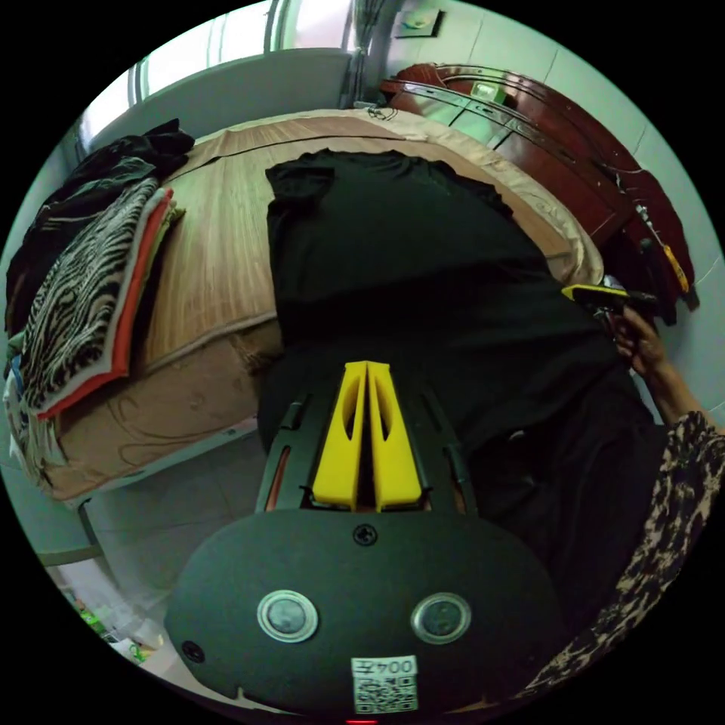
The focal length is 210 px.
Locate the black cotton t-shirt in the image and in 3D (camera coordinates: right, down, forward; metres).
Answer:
[393, 249], at (0.041, -0.182, 0.292)

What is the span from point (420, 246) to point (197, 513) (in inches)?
45.97

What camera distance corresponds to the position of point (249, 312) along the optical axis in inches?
9.11

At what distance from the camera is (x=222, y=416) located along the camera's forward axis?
0.28 m

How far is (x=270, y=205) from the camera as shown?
277 mm

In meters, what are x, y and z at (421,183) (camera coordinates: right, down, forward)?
(0.141, -0.470, 0.403)

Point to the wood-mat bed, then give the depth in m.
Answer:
(219, 249), 0.263 m

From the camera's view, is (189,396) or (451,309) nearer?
(189,396)

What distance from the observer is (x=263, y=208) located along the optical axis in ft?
1.03

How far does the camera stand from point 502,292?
31.4 centimetres

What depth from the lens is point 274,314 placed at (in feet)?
0.78

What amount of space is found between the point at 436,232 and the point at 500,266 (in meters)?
0.13

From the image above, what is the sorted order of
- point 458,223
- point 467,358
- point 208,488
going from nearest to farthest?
point 467,358 → point 458,223 → point 208,488

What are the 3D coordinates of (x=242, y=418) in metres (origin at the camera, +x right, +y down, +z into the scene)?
(-0.209, 0.083, 0.322)

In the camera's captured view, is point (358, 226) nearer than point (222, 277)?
No

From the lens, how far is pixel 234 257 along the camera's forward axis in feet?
0.85

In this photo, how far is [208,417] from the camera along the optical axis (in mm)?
267

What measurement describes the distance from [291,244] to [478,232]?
359mm

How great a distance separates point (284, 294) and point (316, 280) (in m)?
0.04
